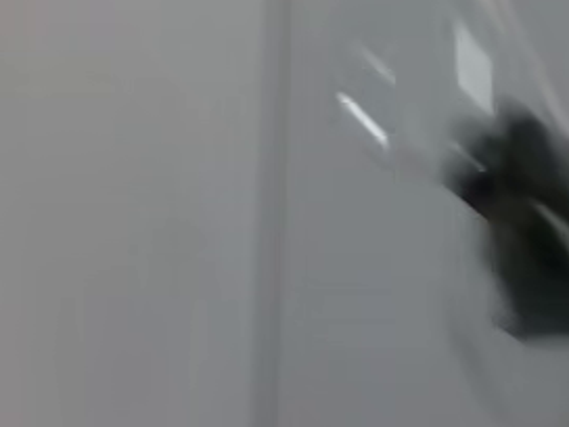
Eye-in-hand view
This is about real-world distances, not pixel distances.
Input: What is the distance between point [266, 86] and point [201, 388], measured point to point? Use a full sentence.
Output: The distance from point [266, 86] to point [201, 388] is 19.8 centimetres.
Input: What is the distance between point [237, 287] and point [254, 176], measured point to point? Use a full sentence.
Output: The distance from point [237, 287] to point [254, 176] is 7.3 centimetres.
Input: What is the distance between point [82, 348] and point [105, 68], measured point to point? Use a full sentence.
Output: The distance from point [82, 348] to point [105, 68] is 14.9 centimetres.
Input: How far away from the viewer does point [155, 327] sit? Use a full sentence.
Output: The z-distance from the camera to point [155, 327] is 73.7 centimetres.
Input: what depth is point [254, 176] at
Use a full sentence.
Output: Seen from the camera, point [254, 176] lies at a depth of 82.5 centimetres.
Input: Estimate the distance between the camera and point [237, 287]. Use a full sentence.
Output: Point [237, 287] appears at a camera distance of 80.9 centimetres.
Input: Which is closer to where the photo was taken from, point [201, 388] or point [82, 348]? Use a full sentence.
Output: Between point [201, 388] and point [82, 348], the one more in the foreground is point [82, 348].
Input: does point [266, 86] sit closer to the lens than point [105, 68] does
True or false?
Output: false
